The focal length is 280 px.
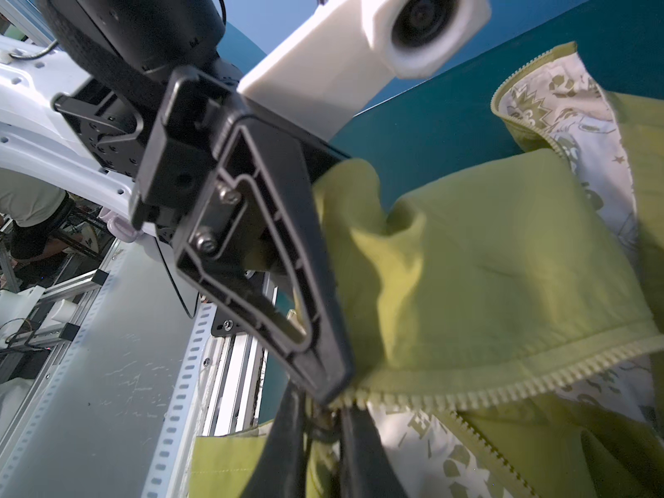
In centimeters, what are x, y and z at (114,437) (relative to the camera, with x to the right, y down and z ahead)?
(-29.7, 23.9, 37.7)

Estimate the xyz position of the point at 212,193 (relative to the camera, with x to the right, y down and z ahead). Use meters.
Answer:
(-0.042, -0.018, 0.095)

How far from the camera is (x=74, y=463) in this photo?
0.387 meters

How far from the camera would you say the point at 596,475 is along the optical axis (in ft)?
0.512

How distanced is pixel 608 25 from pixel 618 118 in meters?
0.226

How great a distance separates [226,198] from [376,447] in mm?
80

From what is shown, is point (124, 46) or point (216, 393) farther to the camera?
point (216, 393)

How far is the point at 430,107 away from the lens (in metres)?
0.415

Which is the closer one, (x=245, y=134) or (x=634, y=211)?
(x=245, y=134)

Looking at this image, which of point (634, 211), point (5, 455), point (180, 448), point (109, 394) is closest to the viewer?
point (634, 211)

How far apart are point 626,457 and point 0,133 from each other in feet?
1.609

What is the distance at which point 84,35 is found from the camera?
0.366 ft

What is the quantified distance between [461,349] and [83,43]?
19.1 cm

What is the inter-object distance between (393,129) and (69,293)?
2.800 feet

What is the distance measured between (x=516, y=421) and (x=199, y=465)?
227 mm

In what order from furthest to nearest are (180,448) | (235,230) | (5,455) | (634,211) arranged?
(5,455), (180,448), (634,211), (235,230)

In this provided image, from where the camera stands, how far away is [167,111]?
0.087 meters

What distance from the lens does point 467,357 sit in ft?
0.290

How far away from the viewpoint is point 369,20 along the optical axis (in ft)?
0.271

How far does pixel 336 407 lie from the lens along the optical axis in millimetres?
80

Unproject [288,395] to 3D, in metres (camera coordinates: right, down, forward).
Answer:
(-0.013, 0.038, 0.080)

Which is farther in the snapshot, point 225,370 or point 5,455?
point 5,455

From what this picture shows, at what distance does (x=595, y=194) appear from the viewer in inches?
8.09
